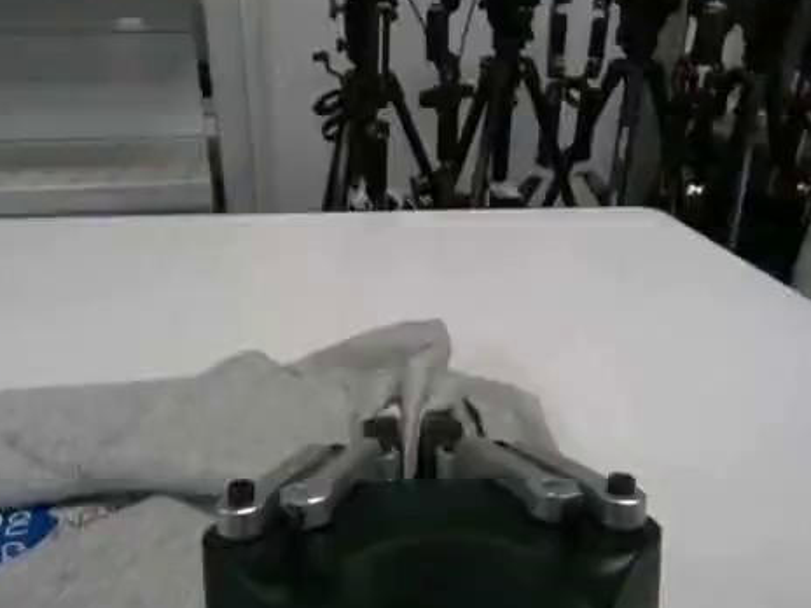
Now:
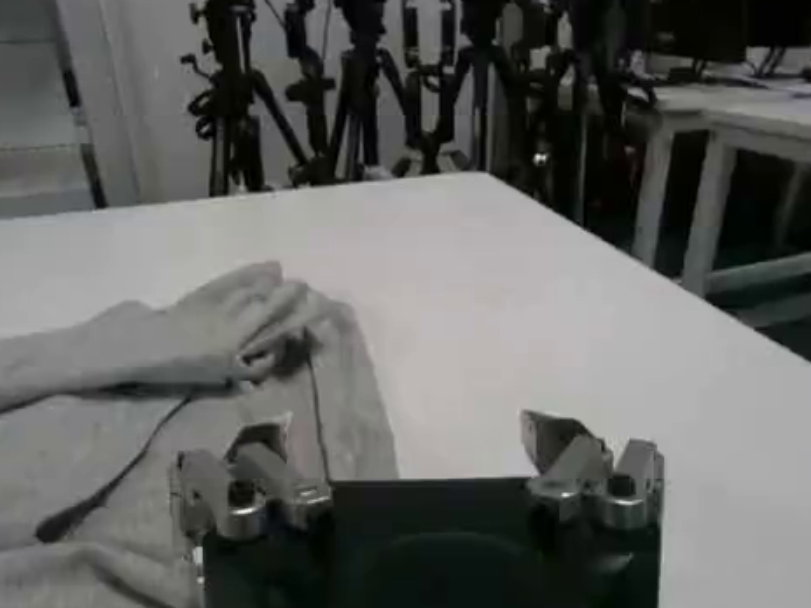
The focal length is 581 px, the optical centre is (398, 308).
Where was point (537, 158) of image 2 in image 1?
[691, 188]
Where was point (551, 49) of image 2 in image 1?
[711, 67]
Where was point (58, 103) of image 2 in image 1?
[191, 93]
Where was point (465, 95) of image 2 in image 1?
[611, 111]
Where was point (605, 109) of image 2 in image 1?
[770, 138]
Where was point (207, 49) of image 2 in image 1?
[341, 47]
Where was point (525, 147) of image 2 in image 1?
[675, 175]
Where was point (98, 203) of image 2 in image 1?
[217, 200]
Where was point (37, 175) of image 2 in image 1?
[162, 165]
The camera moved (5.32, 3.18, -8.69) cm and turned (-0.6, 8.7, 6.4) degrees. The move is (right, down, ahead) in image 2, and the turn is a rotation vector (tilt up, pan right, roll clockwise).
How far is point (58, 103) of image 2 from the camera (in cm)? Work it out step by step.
In image 1: (191, 93)
Lens distortion: small
Corrected for the turn = (191, 93) rotated by (0.6, -8.7, -6.4) degrees = (58, 101)
Parallax in y = 101 - 103 = -2 px, too small to triangulate
Estimated depth ≈ 120.0 cm
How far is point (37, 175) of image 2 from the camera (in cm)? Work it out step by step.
In image 1: (162, 165)
Lens distortion: small
Corrected for the turn = (162, 165) rotated by (0.6, -8.7, -6.4) degrees = (34, 181)
Parallax in y = 181 - 175 = 6 px, too small to triangulate
Estimated depth ≈ 104.7 cm
